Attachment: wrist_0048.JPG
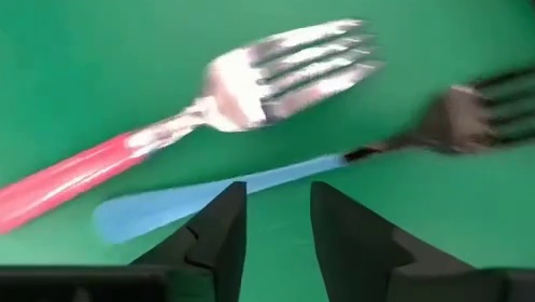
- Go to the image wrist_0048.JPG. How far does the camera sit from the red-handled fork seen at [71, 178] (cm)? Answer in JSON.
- {"value_cm": 14.8}
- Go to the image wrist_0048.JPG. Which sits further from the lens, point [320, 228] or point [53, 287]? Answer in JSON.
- {"value": "point [320, 228]"}
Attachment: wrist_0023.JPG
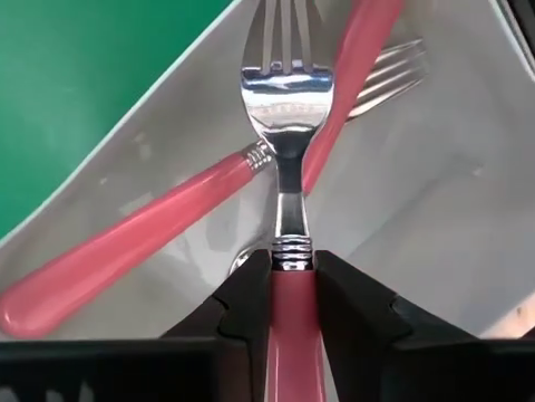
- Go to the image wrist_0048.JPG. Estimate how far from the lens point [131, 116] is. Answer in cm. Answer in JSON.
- {"value_cm": 15.2}
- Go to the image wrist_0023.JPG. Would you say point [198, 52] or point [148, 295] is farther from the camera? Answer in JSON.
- {"value": "point [148, 295]"}
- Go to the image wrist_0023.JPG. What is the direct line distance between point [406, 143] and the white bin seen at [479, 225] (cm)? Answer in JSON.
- {"value_cm": 5.7}
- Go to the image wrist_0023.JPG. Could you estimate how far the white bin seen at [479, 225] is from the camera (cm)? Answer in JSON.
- {"value_cm": 19.0}
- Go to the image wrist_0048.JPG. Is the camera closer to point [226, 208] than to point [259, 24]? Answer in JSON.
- {"value": true}
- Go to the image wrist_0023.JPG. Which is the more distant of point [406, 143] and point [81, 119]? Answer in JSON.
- {"value": "point [406, 143]"}
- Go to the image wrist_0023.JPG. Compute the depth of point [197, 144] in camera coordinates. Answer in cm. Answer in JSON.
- {"value_cm": 16.9}
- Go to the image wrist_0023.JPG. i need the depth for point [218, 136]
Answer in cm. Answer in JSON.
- {"value_cm": 16.9}
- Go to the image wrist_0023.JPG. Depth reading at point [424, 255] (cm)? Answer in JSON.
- {"value_cm": 19.2}
